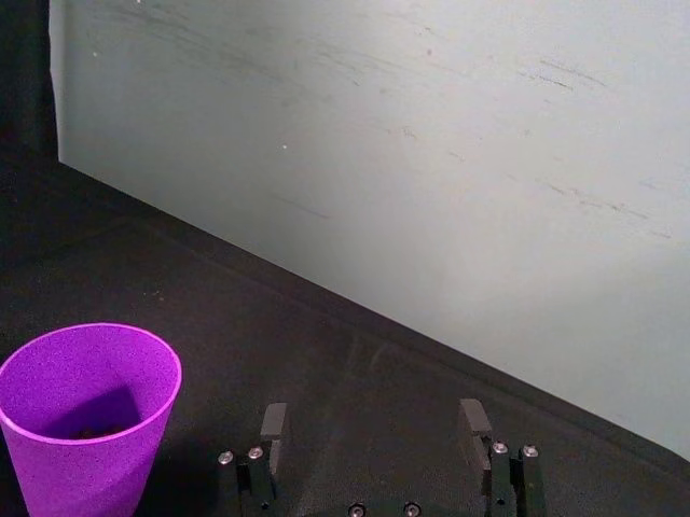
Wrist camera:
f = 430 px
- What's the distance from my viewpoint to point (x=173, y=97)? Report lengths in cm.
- Looks like 74.7 centimeters.
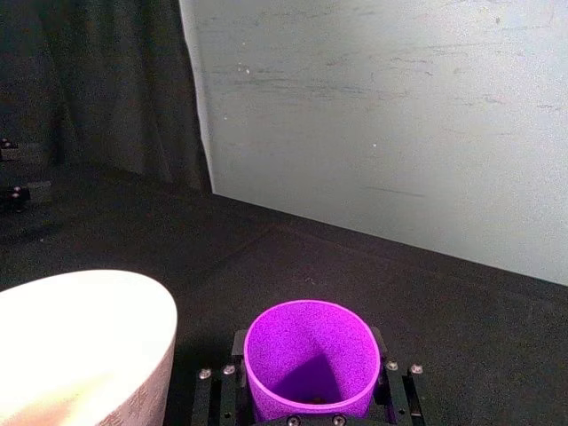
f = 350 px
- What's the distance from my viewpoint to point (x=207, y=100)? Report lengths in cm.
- Looks like 91.5 centimeters.
